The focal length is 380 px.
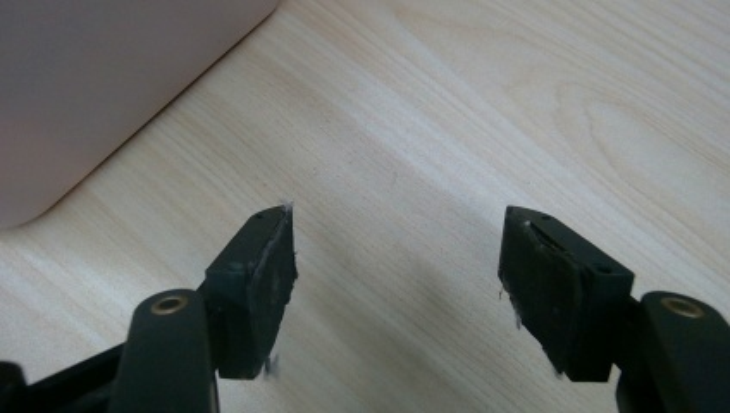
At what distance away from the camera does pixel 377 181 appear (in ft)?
0.45

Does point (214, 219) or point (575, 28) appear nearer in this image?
point (214, 219)

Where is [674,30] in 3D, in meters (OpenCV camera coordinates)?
(0.137, -0.078, 0.165)

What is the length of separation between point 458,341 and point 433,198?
50 mm

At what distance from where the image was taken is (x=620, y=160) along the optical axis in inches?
5.73

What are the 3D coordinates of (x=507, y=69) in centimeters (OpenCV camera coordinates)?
(5.9, -5.6, 15.4)

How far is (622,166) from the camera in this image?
145mm

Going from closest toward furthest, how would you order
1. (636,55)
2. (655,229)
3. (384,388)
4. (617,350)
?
(617,350) → (384,388) → (655,229) → (636,55)

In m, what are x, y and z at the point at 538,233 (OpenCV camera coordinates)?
(0.039, 0.006, 0.084)

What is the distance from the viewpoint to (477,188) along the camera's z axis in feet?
0.46

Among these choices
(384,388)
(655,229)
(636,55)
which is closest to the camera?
(384,388)

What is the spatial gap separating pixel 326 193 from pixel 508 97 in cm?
8.3

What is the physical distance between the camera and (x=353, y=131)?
5.61 inches

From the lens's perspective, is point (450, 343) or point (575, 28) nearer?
point (450, 343)

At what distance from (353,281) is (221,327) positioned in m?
0.06

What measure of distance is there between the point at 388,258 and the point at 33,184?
114 mm

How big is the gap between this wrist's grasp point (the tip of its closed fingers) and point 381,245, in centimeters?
2.0

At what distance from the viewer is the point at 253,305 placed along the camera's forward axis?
0.227 ft

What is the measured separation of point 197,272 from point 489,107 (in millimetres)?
125

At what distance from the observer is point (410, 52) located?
154 mm

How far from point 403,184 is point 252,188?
5.5 centimetres

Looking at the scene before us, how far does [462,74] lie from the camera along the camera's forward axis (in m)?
0.15

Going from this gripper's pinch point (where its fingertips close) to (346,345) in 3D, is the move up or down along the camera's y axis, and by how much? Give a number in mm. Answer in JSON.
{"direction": "down", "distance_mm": 39}

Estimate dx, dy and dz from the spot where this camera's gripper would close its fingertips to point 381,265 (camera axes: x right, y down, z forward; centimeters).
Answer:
(-0.3, 1.4, 1.7)

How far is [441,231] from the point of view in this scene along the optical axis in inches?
5.26

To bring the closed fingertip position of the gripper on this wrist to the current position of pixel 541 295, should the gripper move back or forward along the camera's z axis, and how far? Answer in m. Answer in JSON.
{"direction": "back", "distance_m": 0.032}
